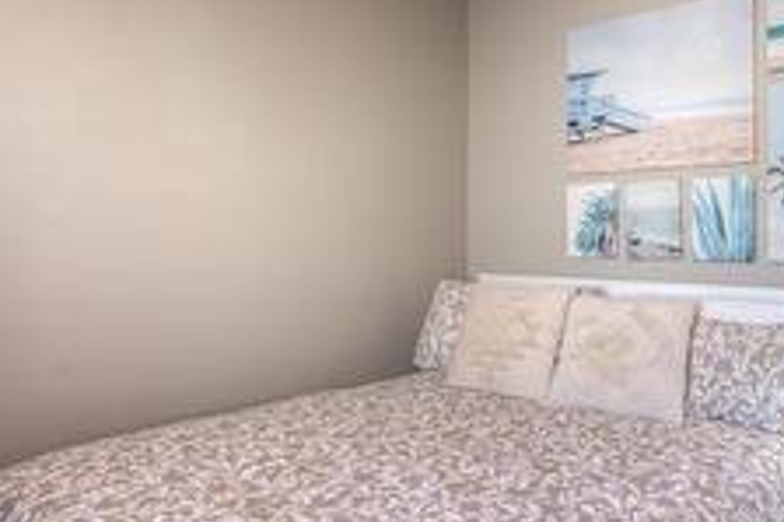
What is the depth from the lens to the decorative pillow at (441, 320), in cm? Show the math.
Opposite edges: (453, 279), (426, 371)
True size across the view ≈ 41.4 cm
Apparent size = √((453 - 426)² + (371 - 279)²) = 96 px
Focal length ≈ 650 px
Distance = focal length · true size / apparent size = 650 · 41.4 / 96 = 280.3 cm
